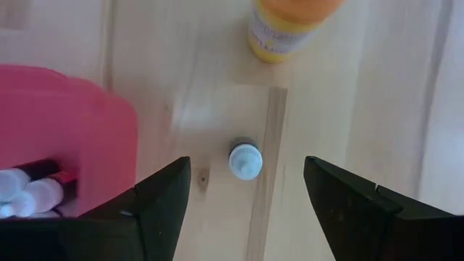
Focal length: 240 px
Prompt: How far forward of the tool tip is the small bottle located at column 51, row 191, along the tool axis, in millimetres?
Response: 15 mm.

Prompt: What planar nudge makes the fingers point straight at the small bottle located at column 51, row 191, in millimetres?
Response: 112 mm left; 23 mm down.

